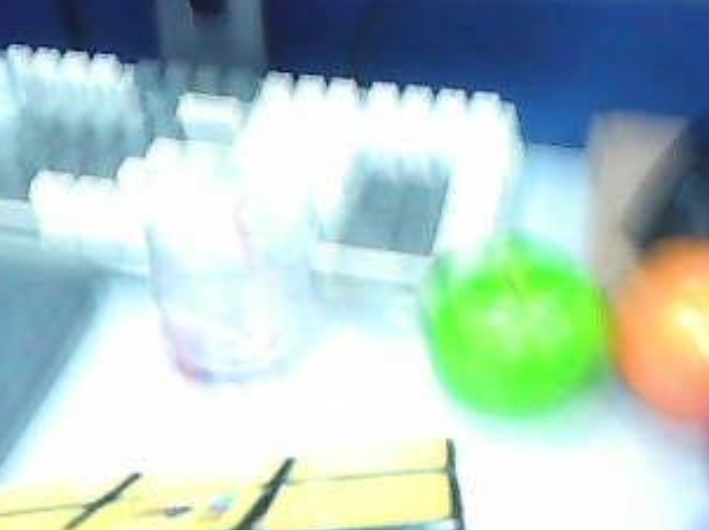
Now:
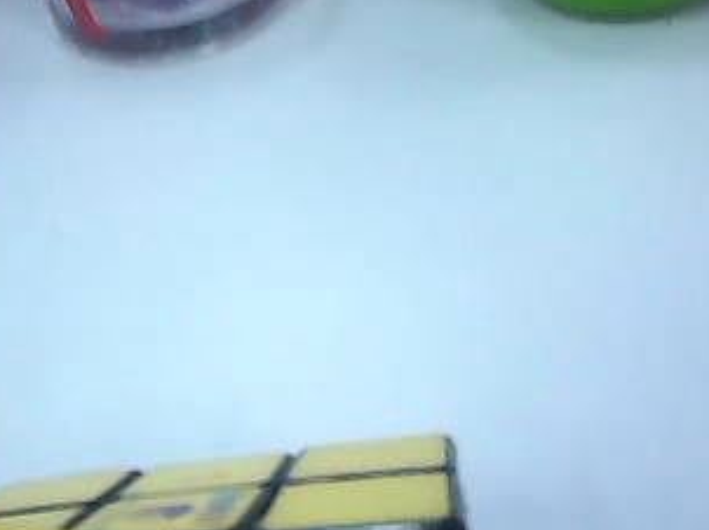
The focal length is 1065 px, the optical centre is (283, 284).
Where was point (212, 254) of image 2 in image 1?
out of view
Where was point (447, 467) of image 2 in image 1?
on the gripper
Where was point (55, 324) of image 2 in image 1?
out of view
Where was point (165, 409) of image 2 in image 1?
out of view
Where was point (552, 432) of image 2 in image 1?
out of view
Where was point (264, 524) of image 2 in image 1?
on the gripper
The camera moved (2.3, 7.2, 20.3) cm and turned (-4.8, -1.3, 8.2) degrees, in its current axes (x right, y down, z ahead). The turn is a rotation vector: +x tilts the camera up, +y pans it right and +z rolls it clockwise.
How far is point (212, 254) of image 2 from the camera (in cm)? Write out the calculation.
Match in image 1: out of view, so can't triangulate
Depth by eye ≈ 23.1 cm
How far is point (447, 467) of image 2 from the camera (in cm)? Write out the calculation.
Match in image 1: it moves with the camera, so can't triangulate
Depth by eye ≈ 10.6 cm
